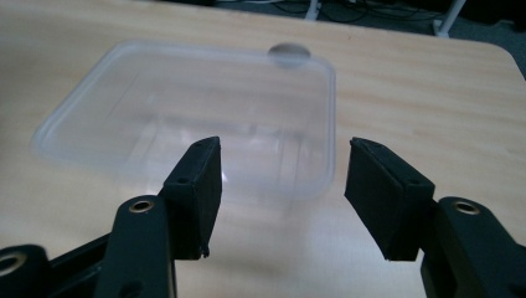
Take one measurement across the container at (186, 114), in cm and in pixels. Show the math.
True span: about 26.1 cm
Edges: (59, 107), (334, 131)
Span in pixels = sqrt((334 - 59)^2 + (131 - 107)^2) = 276 px
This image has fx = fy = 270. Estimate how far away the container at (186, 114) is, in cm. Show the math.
Distance = focal length * true span / span in pixels = 270 * 26.1 / 276 = 25.5 cm
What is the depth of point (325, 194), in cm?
20.1
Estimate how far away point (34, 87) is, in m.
0.275
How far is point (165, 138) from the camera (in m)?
0.233
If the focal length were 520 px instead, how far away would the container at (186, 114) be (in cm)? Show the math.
Distance = focal length * true span / span in pixels = 520 * 26.1 / 276 = 49.2 cm
